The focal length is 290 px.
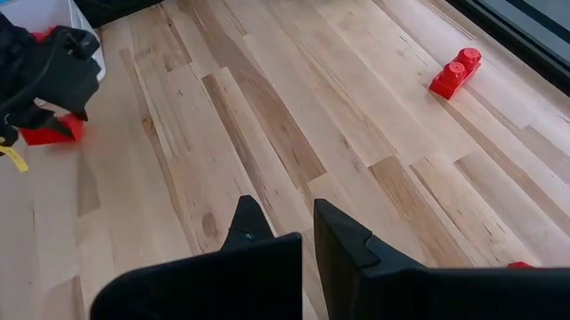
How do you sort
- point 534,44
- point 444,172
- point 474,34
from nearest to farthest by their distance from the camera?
point 444,172 → point 534,44 → point 474,34

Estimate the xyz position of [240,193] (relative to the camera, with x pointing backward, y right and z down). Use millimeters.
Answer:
(-352, -61, 40)

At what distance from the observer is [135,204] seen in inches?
14.11

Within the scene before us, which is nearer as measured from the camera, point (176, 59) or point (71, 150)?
point (71, 150)

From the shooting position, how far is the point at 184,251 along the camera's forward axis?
1.074ft

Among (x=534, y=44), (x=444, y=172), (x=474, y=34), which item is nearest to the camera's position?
(x=444, y=172)

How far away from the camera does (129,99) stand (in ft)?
1.430

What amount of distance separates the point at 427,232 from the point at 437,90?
0.193 meters

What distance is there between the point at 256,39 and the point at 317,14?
0.365 feet

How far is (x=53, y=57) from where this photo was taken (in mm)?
290

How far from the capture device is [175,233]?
0.337 meters

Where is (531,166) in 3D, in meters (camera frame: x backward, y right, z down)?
(-0.333, 0.278, 0.007)

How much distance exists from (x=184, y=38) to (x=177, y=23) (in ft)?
0.147

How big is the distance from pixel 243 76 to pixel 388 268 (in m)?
0.413

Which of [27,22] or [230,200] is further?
[27,22]

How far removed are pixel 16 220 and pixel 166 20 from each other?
380 millimetres

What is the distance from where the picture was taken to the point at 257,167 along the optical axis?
366mm

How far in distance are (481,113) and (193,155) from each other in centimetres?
37.6

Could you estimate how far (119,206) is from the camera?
1.176 ft

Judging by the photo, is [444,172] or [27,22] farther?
[27,22]

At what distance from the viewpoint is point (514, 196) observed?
1.052 ft

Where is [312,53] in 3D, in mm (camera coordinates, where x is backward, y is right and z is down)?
(-442, 33, -163)

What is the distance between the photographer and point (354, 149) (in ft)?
1.195
